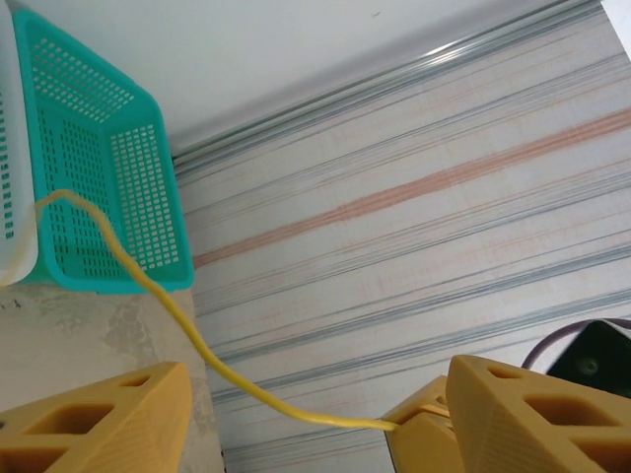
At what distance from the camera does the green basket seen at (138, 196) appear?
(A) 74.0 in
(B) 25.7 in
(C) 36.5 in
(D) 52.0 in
(B)

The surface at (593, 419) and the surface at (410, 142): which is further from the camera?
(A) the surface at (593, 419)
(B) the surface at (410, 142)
(B)

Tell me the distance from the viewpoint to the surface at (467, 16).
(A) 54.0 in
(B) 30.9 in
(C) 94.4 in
(B)

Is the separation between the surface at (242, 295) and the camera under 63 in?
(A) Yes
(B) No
(A)

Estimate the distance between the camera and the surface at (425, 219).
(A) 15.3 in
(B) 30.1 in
(B)

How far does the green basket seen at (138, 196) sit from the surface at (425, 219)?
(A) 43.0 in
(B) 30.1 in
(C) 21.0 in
(C)

